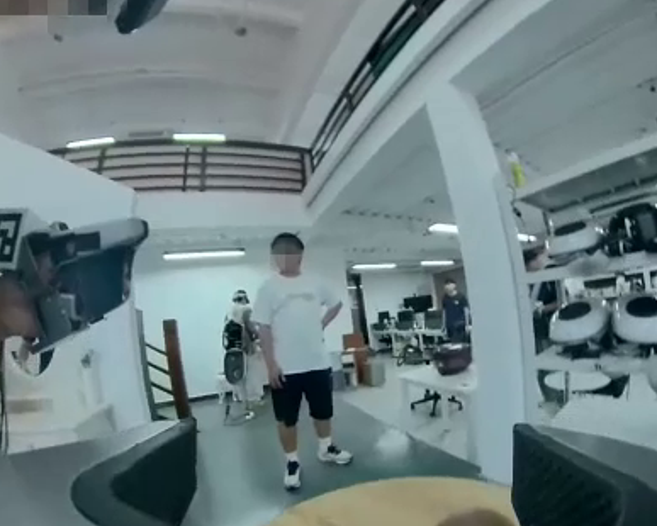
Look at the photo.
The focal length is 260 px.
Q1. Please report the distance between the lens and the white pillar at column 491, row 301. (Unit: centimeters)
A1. Around 118.3 centimeters

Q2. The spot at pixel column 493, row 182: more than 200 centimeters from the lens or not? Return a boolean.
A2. False

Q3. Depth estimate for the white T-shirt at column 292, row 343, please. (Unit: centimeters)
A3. Around 160.8 centimeters

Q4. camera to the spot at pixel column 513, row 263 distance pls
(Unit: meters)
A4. Around 1.142 meters

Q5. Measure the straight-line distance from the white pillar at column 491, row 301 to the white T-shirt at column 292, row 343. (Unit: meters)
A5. Around 1.214 meters

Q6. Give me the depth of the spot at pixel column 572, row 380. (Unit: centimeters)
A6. Around 123.1 centimeters

